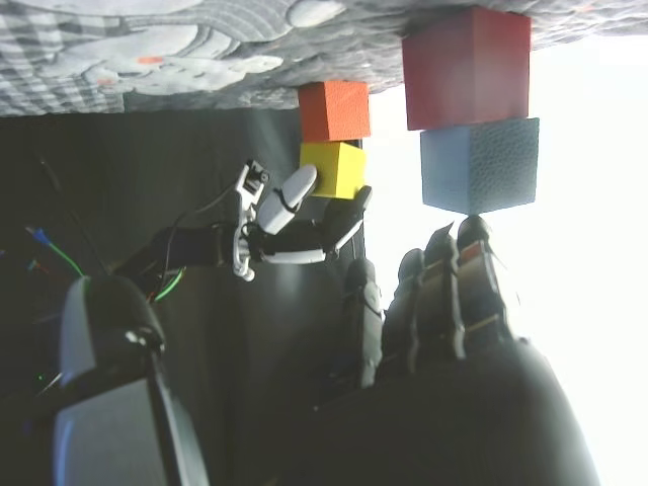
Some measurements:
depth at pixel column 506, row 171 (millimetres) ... 209
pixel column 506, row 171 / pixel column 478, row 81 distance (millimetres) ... 61
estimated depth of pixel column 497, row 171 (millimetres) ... 208
